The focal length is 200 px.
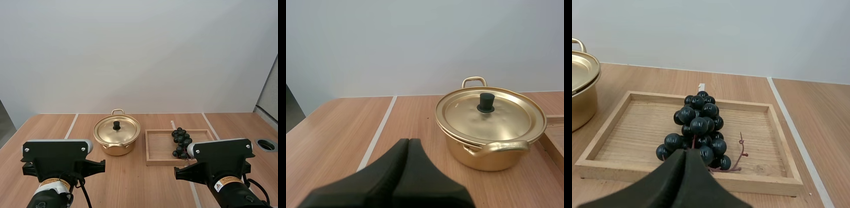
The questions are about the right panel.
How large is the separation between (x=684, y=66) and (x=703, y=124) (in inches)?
11.22

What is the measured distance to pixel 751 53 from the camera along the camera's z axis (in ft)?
1.506

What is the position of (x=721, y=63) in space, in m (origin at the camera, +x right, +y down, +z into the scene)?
(0.026, -0.098, 0.476)

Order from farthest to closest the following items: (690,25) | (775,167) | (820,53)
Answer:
(820,53) > (690,25) > (775,167)

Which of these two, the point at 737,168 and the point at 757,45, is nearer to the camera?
the point at 737,168

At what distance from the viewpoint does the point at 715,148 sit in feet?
0.752

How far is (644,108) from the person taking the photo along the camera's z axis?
0.334m

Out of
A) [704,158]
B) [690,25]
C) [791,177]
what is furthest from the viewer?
[690,25]

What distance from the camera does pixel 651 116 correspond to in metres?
0.319

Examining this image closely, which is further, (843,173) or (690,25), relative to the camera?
(690,25)

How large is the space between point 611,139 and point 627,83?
0.174 metres

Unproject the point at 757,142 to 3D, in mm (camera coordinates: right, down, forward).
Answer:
(71, 59, 293)

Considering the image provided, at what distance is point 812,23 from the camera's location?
416mm

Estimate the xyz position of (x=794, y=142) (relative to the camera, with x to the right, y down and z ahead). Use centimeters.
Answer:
(13.4, 6.2, 31.3)

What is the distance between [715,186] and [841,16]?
1.575 ft

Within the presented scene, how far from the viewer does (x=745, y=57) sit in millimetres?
464

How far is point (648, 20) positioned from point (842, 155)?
0.443m

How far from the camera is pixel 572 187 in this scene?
21.9 cm

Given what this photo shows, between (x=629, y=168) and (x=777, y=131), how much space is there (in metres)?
0.212

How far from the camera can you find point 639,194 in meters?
0.060

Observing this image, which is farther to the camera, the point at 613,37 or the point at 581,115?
the point at 613,37

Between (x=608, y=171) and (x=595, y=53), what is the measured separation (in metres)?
0.355

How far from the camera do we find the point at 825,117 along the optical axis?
37.4cm
